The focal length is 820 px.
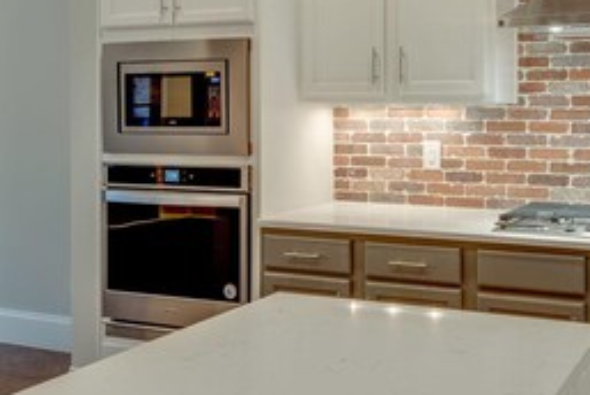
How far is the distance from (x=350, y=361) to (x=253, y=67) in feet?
7.52

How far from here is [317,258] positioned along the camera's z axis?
3.59 metres

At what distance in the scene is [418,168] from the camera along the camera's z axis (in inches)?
158

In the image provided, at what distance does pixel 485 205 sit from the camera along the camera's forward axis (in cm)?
384

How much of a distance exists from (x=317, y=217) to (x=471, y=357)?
223cm

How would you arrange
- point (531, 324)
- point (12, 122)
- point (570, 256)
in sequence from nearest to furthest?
point (531, 324) < point (570, 256) < point (12, 122)

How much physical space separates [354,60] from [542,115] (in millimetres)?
905

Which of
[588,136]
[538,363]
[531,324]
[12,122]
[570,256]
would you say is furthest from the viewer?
[12,122]

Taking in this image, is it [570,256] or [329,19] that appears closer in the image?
[570,256]

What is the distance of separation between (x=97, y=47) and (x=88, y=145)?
1.55ft

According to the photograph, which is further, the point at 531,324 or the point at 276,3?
the point at 276,3

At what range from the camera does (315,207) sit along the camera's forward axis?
405 cm

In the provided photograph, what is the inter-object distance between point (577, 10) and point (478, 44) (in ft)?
1.71

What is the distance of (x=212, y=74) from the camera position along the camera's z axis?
12.2ft

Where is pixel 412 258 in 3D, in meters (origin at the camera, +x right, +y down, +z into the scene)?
(0.48, 0.24, 3.36)

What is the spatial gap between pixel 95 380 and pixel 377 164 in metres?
2.74

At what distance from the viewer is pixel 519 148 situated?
3.73 m

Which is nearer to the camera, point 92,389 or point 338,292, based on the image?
point 92,389

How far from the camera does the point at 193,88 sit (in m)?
3.78

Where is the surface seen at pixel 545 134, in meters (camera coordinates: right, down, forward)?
(1.15, -0.29, 3.66)

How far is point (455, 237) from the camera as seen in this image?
325 cm

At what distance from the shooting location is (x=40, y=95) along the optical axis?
5316mm

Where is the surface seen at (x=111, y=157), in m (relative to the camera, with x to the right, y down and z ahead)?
(-0.83, -0.20, 4.04)
